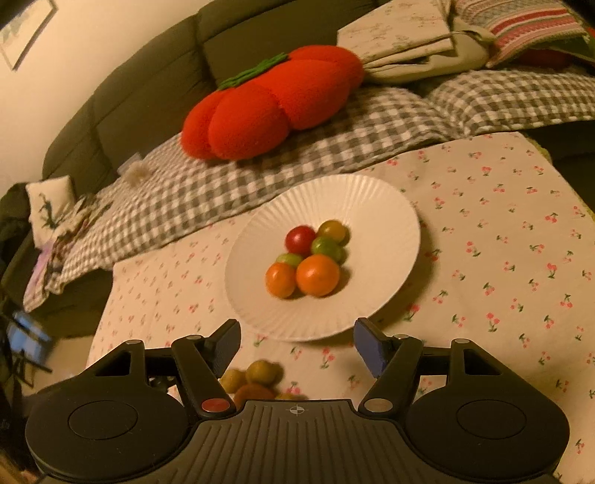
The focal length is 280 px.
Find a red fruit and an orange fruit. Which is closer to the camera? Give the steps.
Red fruit: pixel (300, 237), depth: about 30.2 cm
Orange fruit: pixel (317, 274), depth: about 25.4 cm
Depths: 25.4 < 30.2
Closer to the camera: orange fruit
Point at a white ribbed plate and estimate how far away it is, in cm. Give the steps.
Pixel: (381, 219)
Edge pixels: (233, 309), (409, 204)
Apparent size = sqrt((409 - 233)^2 + (309 - 204)^2) = 205 px
Actual size: about 20.5 cm
Depth = focal length * actual size / apparent size = 280 * 20.5 / 205 = 28.0 cm
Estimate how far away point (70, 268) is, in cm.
61.6
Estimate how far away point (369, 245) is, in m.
0.284
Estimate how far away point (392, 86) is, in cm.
46.2
